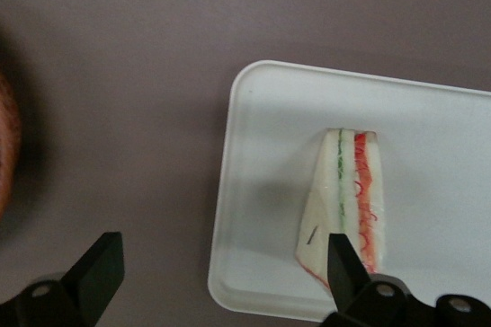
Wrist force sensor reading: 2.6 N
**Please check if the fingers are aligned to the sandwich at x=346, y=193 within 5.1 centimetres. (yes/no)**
No

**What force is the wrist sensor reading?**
The wrist force sensor reads 2.6 N.

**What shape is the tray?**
The tray looks rectangular with rounded corners.

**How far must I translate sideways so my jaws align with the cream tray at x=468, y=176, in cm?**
22.4 centimetres right, approximately.

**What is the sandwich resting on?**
The white tray.

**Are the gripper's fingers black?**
Yes, they are black.

